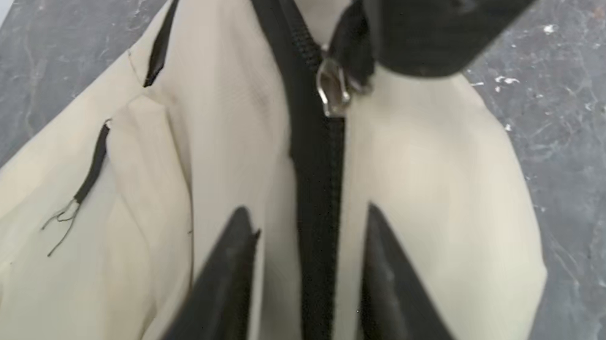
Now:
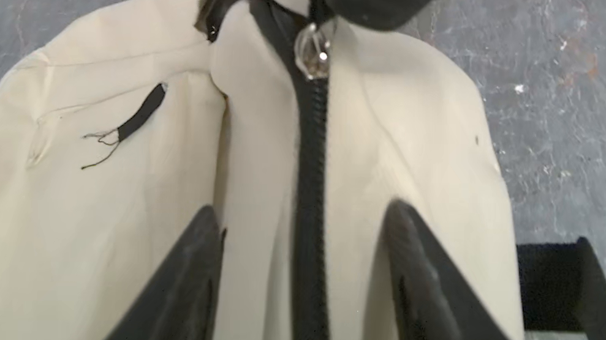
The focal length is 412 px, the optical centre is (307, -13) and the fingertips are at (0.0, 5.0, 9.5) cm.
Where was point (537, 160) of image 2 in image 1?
[577, 98]
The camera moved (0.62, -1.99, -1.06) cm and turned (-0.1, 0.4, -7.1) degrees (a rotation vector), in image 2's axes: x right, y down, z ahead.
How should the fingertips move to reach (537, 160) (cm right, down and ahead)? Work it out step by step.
Match in image 1: (577, 98)
Lens distortion: small, but non-square pixels can throw off triangulation
Depth by eye ≈ 24.8 cm
Right of the camera ≈ 13.9 cm
Down from the camera ≈ 9.8 cm
From the fingertips = (right, down, depth) - fingertips = (13.9, 9.8, 24.8) - (0.0, 5.0, 9.5) = (13.9, 4.8, 15.3) cm
Between the fingers? no
